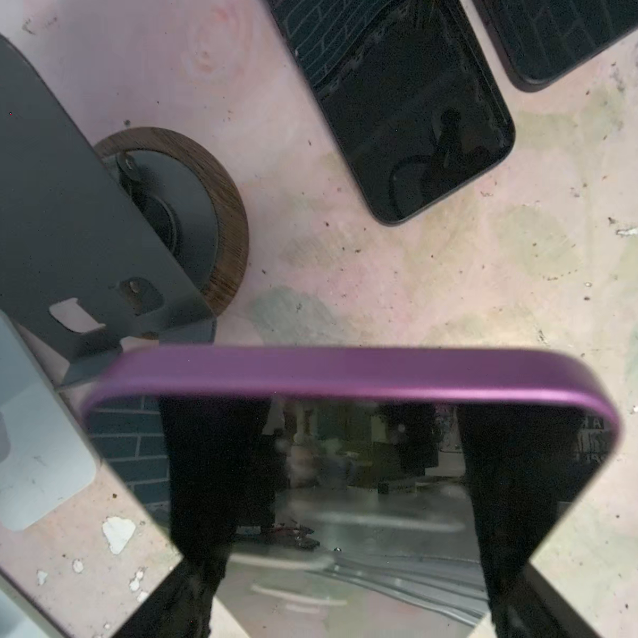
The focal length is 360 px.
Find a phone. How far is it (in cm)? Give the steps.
Position in the image: (389, 58)
Opposite edges: (324, 116), (476, 39)
Apparent size = √((476 - 324)² + (116 - 39)²) = 170 px
Actual size ≈ 7.1 cm
Depth = focal length × actual size / apparent size = 360 × 7.1 / 170 = 15.0 cm
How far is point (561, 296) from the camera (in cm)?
16.8
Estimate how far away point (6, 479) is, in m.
0.185
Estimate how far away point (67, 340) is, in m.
0.131
